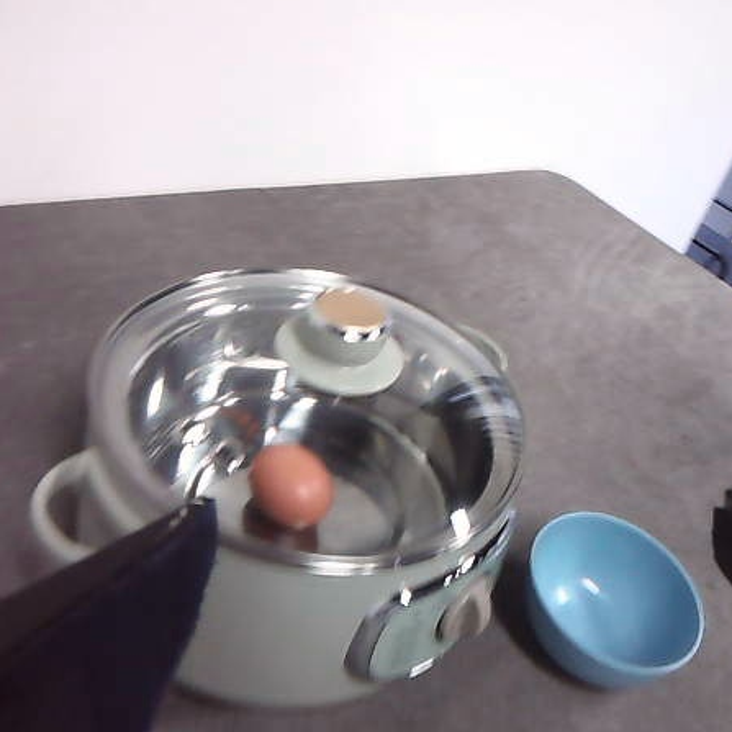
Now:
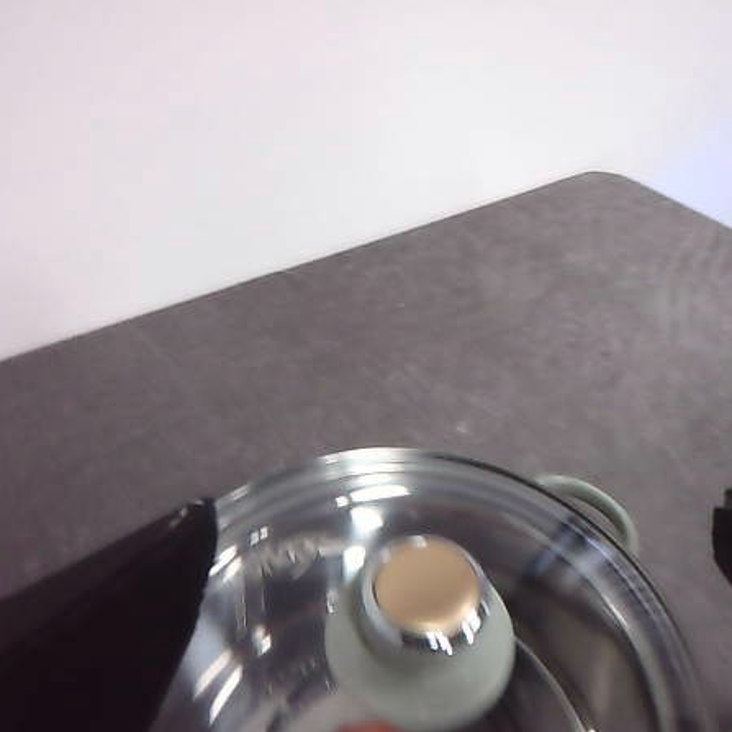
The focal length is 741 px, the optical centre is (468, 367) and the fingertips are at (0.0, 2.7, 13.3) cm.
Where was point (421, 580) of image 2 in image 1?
[349, 307]
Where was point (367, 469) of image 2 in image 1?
[321, 281]
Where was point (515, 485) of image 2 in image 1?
[427, 316]
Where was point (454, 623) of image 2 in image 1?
[364, 329]
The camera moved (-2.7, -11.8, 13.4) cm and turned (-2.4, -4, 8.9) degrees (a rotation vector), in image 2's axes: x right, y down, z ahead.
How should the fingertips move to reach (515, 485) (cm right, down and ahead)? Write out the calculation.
In image 1: (427, 316)
Lens distortion: small
Corrected for the turn = (427, 316) rotated by (2.4, 4, -8.9) degrees = (469, 288)
Disparity in y = 288 - 485 = -197 px
Pixels from centre = 288 - 367 = -79 px
Depth = (focal length * move down - pixels from centre * move ahead) / disparity = (741 * (-11.8) - (-79) * 13.4) / (-197) = (-8743.8 - (-1058.6)) / (-197) = -7685.2 / (-197) = 39.0 cm
Right of the camera = (x - centre x) * depth / focal length = (515 - 468) * 39.0 / 741 = 2.5 cm
Down from the camera = (y - centre y) * depth / focal length = (485 - 367) * 39.0 / 741 = 6.2 cm
Offset = (right, down, depth) - fingertips = (2.5, 6.2, 39.0) - (0.0, 2.7, 13.3) = (2.5, 3.5, 25.7) cm
Between the fingers? no
